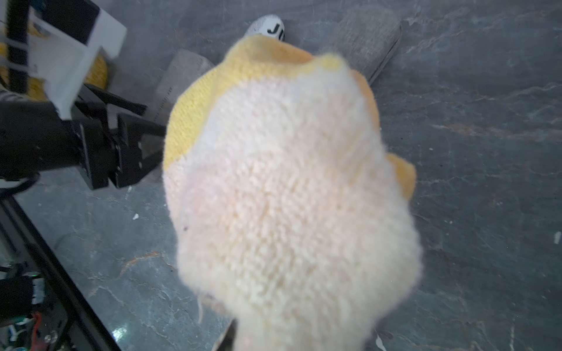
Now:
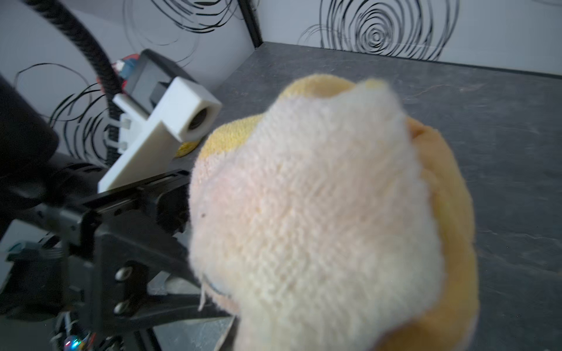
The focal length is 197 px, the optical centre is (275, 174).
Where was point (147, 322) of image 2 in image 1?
moved
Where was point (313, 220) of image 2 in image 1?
moved
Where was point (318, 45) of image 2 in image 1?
out of view
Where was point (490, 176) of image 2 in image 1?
[485, 17]
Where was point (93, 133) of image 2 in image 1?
out of view
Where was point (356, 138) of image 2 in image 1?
moved
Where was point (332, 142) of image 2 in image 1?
moved
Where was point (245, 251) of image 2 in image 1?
moved
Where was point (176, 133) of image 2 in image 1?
moved
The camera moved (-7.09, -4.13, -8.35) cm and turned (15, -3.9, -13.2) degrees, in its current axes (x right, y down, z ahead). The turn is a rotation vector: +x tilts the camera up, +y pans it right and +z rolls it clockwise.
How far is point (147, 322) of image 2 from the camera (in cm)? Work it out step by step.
Same point in image 1: it moved, so can't triangulate
Depth by eye ~ 10.9 cm
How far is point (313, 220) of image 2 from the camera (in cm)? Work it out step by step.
Same point in image 1: it moved, so can't triangulate
Depth by eye ~ 4.8 cm
